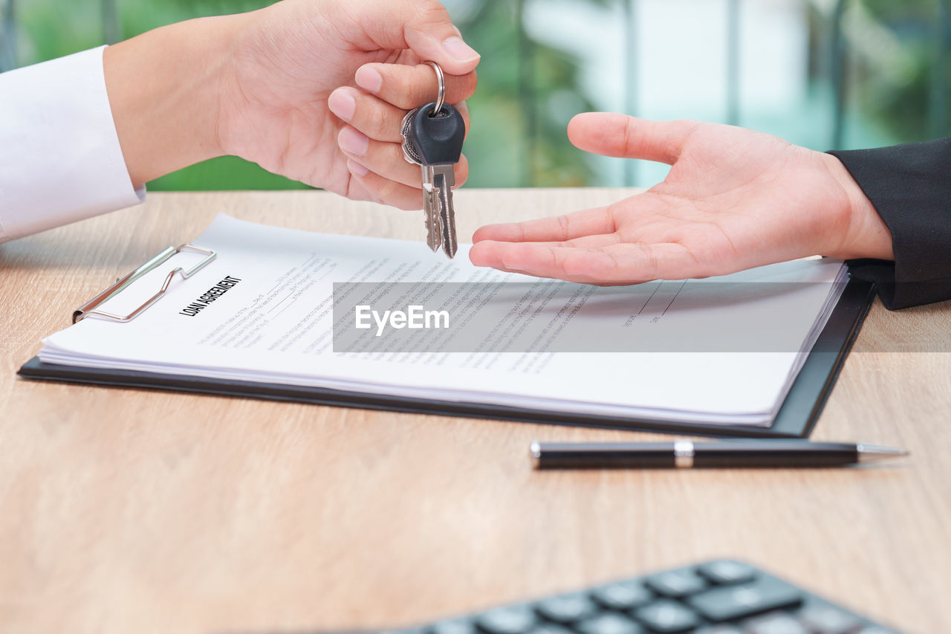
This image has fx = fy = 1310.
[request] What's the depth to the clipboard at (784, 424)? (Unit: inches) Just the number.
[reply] 18.0
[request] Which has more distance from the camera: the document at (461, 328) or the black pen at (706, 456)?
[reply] document
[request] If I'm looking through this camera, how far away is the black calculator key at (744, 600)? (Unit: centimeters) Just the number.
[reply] 36.5
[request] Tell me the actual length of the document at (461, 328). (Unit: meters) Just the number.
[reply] 0.304
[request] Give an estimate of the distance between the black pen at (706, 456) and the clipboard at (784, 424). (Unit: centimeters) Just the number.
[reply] 3.7
